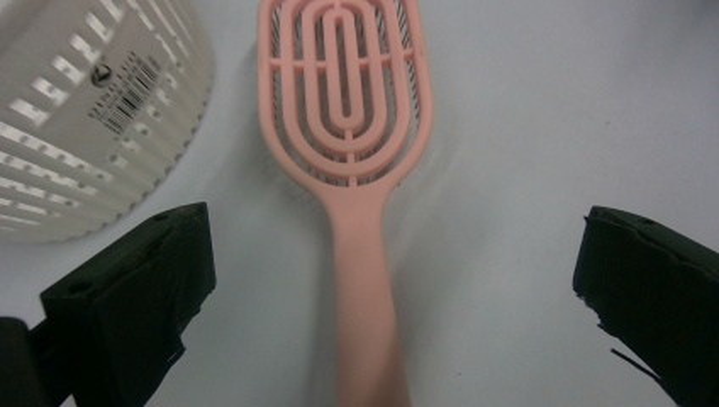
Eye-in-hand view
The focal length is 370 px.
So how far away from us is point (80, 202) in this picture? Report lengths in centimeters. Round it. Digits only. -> 15
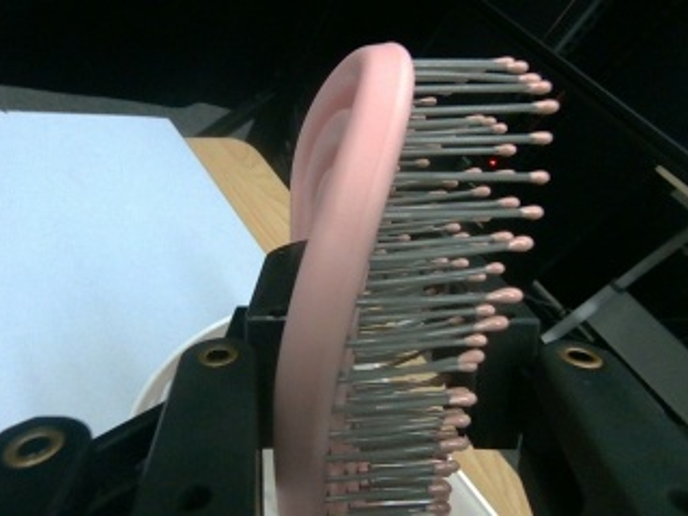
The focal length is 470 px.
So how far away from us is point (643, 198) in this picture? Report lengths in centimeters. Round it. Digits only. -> 133
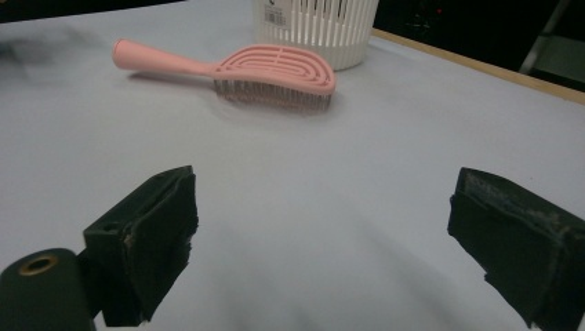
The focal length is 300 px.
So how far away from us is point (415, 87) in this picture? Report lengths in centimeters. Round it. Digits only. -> 33
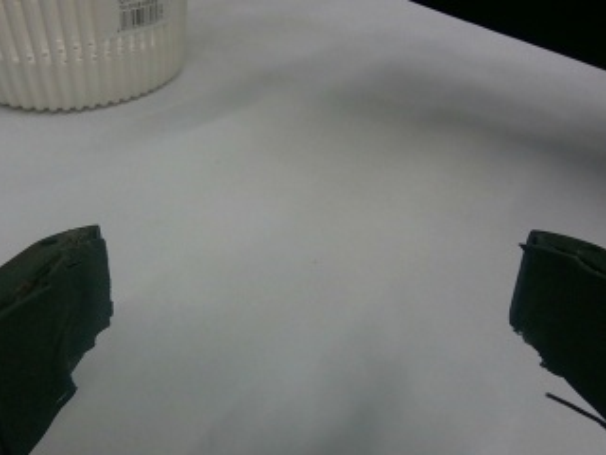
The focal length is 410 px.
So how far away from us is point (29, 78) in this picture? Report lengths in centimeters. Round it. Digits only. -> 21
